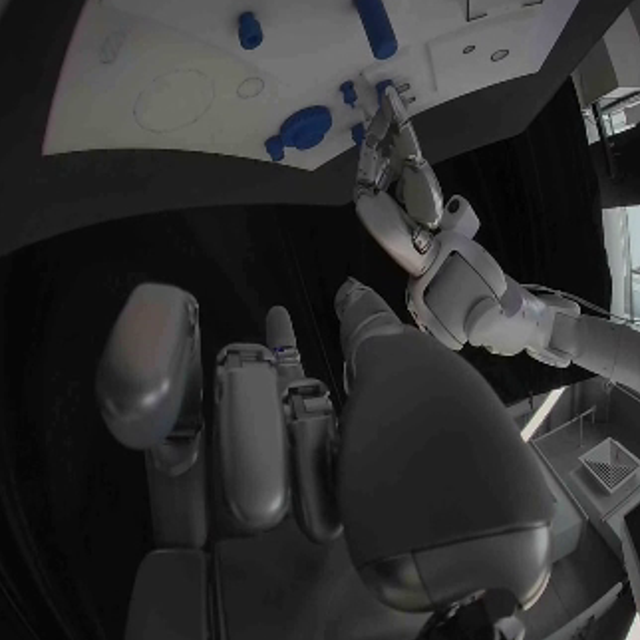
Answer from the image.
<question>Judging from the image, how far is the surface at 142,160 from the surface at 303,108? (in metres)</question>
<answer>0.165 m</answer>
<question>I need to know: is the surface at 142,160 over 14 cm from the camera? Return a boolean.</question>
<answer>true</answer>
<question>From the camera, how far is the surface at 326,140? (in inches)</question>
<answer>13.9 in</answer>
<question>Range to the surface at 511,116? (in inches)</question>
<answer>16.3 in</answer>
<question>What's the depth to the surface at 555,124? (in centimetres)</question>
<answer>94.7 cm</answer>
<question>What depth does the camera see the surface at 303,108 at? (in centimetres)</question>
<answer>25.3 cm</answer>
